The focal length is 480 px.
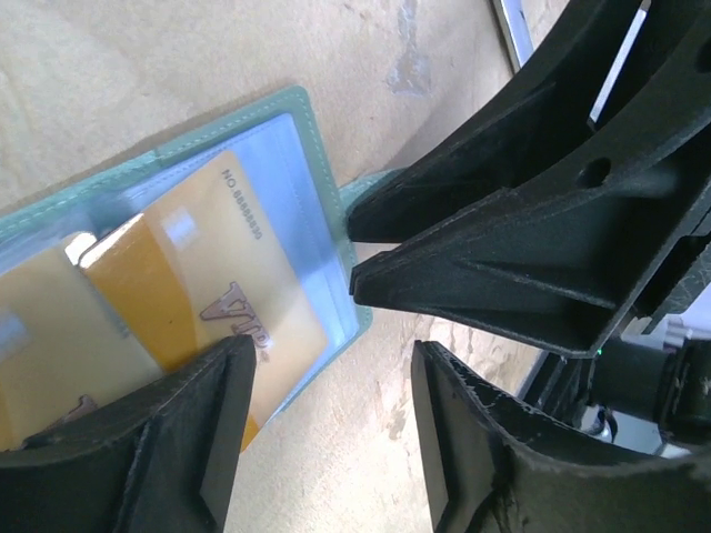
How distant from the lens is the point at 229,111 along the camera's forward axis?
0.487 ft

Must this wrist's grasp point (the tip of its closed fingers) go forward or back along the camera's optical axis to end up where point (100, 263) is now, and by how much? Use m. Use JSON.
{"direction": "back", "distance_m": 0.028}

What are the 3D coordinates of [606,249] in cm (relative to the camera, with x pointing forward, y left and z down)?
(14.2, -7.5, -0.5)

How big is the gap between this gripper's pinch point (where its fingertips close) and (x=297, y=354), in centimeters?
3.7

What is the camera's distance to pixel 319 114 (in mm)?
175

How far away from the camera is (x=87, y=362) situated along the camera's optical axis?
0.397 ft

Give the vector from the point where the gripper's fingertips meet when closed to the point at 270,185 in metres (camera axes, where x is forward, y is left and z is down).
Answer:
(0.012, 0.021, -0.052)

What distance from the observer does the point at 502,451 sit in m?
0.068

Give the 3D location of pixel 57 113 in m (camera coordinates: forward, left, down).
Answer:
(0.115, 0.072, -0.037)

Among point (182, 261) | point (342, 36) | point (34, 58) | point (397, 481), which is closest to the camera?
point (34, 58)

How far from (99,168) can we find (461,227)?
0.101 m

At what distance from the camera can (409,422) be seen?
0.253 metres

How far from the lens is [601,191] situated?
0.390 feet

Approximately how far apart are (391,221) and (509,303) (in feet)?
0.182

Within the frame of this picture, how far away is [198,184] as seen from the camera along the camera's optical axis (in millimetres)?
140

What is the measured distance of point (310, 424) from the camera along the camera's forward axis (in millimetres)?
197

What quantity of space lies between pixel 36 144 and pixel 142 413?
0.073 metres

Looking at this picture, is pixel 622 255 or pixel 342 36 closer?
pixel 622 255

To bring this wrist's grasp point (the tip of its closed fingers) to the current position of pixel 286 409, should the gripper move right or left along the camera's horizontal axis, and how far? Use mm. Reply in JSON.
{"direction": "left", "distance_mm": 19}

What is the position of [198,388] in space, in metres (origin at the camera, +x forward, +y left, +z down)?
(0.099, 0.033, 0.025)

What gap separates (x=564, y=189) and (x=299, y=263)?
3.64 inches

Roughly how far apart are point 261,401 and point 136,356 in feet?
0.173

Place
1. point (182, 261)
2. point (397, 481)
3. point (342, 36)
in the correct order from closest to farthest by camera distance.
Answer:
1. point (182, 261)
2. point (342, 36)
3. point (397, 481)

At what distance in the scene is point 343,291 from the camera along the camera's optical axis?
196 mm

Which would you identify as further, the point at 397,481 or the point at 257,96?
the point at 397,481

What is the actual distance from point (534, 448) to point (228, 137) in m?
0.123

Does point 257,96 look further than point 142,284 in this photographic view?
Yes
